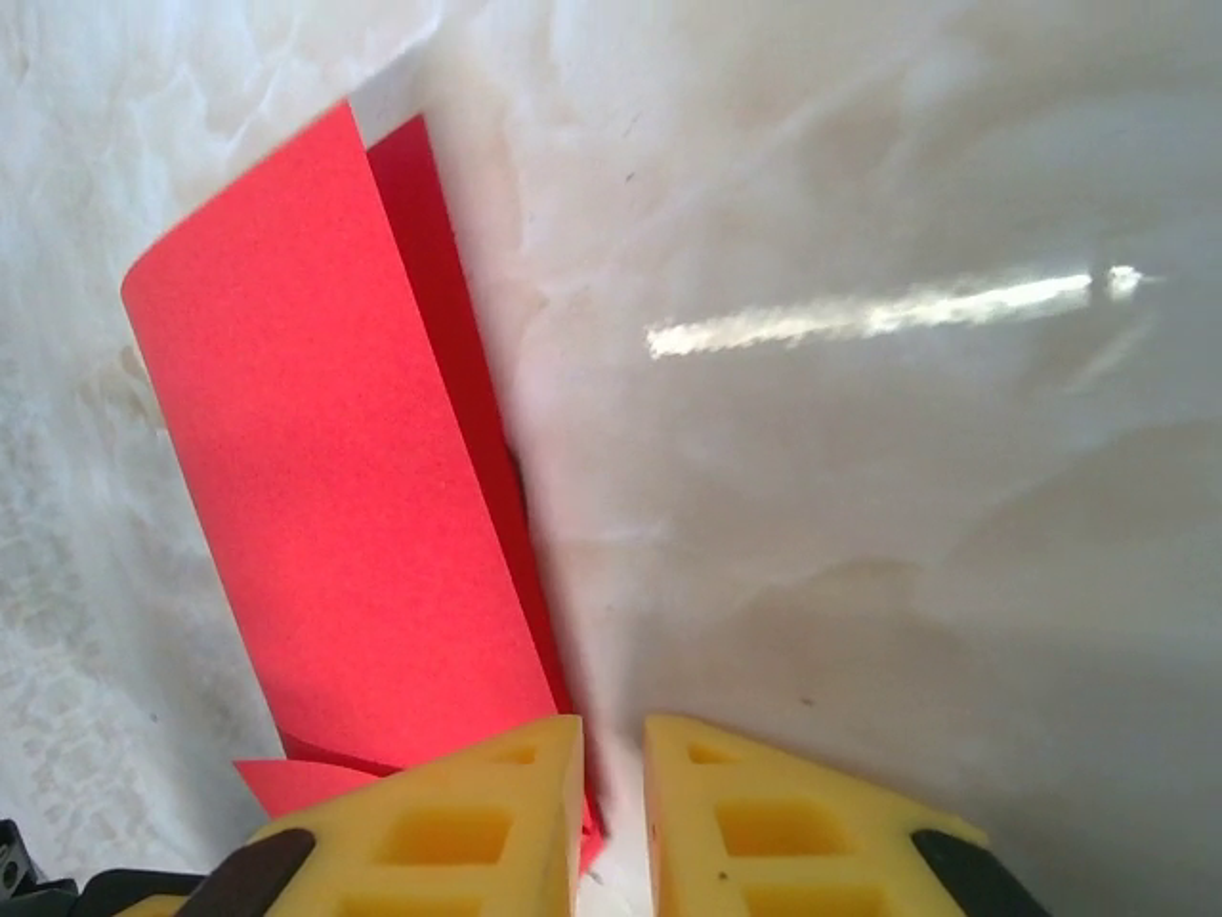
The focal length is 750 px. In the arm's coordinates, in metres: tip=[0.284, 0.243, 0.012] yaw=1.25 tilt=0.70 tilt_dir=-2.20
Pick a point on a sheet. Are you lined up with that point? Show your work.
Sheet: pixel (327, 480)
Spot straight below the gripper: (638, 733)
Gap right in the image ≈ -0.058 m
Gap up in the image ≈ 0.026 m
Image right, in the arm's axes = (cos(yaw), sin(yaw)) = (cos(1.25), sin(1.25)) = (0.315, 0.949)
Image up, in the arm's axes = (-sin(yaw), cos(yaw)) = (-0.949, 0.315)
Move = gap right · image right + gap up · image up = -0.058 · (0.315, 0.949) + 0.026 · (-0.949, 0.315) = (-0.043, -0.047) m
Goal = tip + move = (0.284, 0.243) + (-0.043, -0.047) = (0.241, 0.196) m
Length of the move = √((-0.043)² + (-0.047)²) = 0.064 m
Lined up (within 0.02 m)? 0.064 ≥ 0.02, so no
